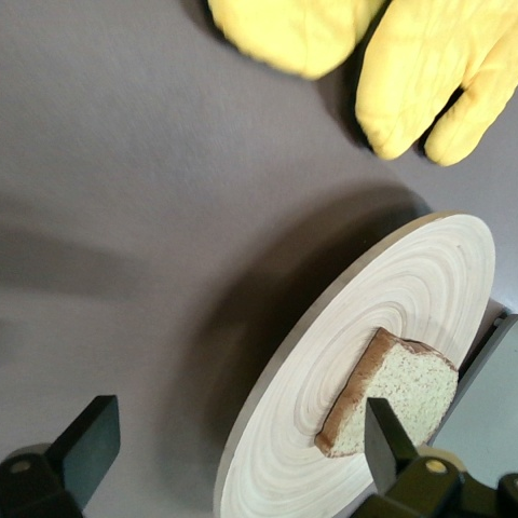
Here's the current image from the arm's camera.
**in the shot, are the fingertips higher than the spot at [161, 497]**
Yes.

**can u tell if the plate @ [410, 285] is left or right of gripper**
The answer is right.

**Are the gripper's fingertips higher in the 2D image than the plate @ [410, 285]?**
No.

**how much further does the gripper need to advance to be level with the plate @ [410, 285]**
6.4 in from the fingertips.

